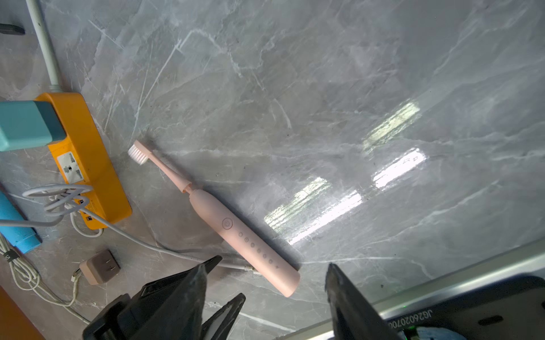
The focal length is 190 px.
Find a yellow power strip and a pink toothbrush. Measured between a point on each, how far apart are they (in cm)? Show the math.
Yellow power strip: at (80, 155), depth ≈ 22.2 cm
Pink toothbrush: at (273, 267), depth ≈ 18.7 cm
Offset in the image plane ≈ 24.6 cm
Depth offset = 22.2 - 18.7 = 3.5 cm
Straight-line distance = √(offset in the image plane² + depth offset²) = √(24.6² + 3.5²) = 24.8 cm
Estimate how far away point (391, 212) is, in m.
0.158
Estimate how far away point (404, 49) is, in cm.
12.7
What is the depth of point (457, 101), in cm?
12.6
